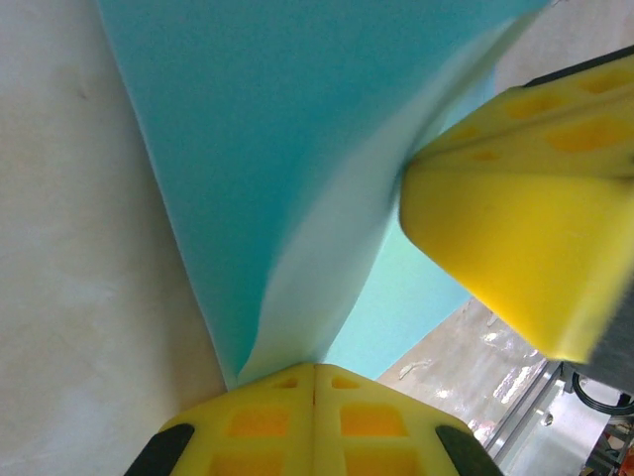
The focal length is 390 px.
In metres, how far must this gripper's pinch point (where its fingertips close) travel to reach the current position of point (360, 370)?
0.019

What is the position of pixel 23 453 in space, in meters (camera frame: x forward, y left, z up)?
(0.056, 0.042, -0.031)

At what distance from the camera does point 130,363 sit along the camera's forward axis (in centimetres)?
6.3

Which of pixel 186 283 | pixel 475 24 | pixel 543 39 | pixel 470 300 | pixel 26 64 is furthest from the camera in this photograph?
pixel 470 300

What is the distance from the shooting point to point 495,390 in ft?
0.666

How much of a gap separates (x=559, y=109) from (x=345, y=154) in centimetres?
4.0

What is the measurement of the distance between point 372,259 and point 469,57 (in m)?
0.054

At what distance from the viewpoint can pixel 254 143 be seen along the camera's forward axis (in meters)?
0.063

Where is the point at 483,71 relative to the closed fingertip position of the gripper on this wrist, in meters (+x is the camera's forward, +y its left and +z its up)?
(0.008, -0.045, 0.079)

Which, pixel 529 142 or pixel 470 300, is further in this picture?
pixel 470 300

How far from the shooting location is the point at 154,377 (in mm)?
66

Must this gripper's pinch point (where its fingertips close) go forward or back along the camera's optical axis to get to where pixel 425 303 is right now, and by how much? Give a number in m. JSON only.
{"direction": "forward", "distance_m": 0.028}

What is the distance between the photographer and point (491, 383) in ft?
0.637

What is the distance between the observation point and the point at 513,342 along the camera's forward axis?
197 mm

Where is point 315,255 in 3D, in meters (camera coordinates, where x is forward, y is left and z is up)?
(0.081, -0.001, -0.003)

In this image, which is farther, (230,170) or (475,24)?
(475,24)

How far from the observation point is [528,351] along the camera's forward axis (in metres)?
0.221

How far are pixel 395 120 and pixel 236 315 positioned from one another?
0.052m

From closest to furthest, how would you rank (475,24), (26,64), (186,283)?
(26,64) < (186,283) < (475,24)

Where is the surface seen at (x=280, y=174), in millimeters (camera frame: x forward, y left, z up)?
(68, 5, 12)

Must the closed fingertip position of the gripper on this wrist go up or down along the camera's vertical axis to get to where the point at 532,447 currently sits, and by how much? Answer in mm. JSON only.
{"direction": "down", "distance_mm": 134}

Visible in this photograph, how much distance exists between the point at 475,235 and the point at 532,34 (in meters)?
0.086

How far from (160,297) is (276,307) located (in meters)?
0.024

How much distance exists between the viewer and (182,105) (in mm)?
54

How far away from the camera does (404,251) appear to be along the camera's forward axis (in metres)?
0.104

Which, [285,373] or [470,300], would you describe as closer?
[285,373]

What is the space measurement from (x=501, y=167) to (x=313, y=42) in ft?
0.119
